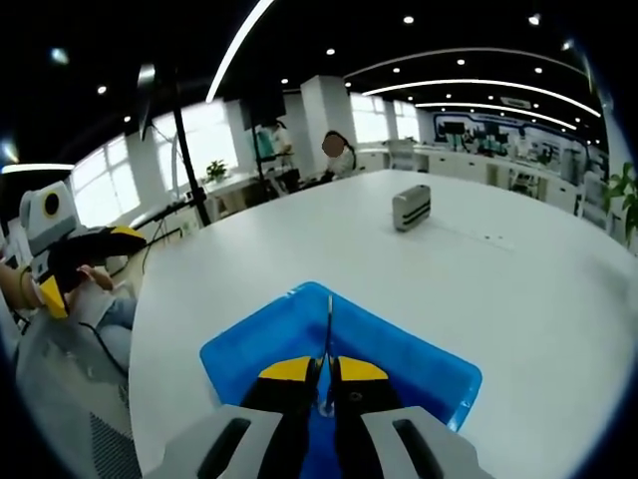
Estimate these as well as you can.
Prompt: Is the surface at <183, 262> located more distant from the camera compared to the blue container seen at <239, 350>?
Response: Yes.

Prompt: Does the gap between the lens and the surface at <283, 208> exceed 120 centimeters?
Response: No.

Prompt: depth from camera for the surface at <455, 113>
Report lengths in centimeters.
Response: 421.3 centimeters or so.

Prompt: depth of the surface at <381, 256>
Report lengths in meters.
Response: Its depth is about 0.311 meters.

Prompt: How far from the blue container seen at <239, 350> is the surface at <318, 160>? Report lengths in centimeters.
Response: My estimate is 417.9 centimeters.

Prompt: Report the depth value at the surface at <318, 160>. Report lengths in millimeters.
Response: Maybe 3858 millimeters.

